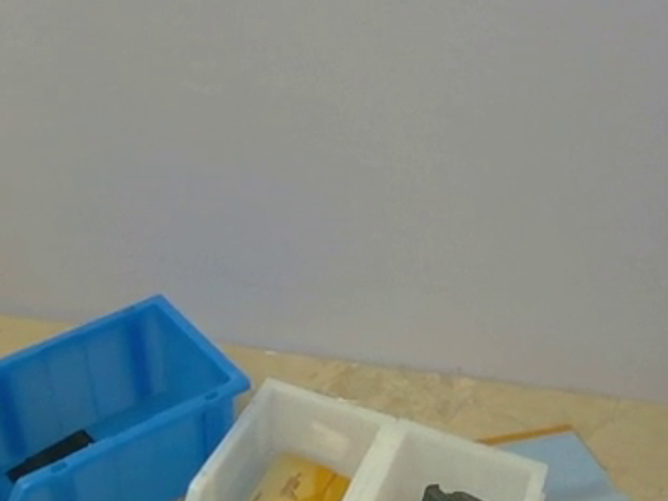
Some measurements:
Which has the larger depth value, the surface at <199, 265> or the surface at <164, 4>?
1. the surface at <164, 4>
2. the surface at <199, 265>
2.

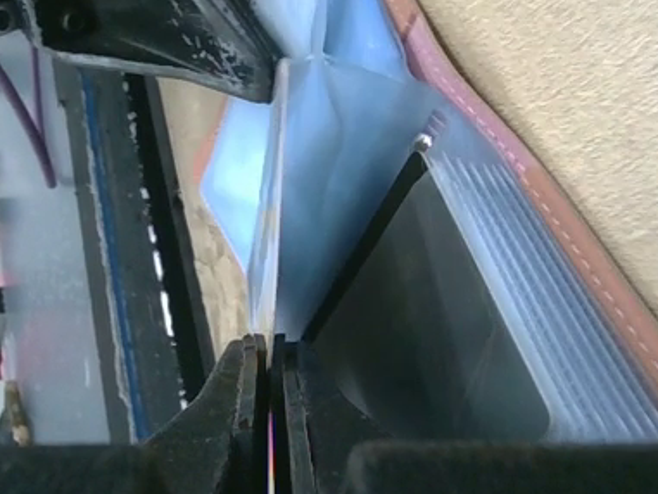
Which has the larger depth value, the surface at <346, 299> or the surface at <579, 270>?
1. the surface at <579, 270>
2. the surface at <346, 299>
2.

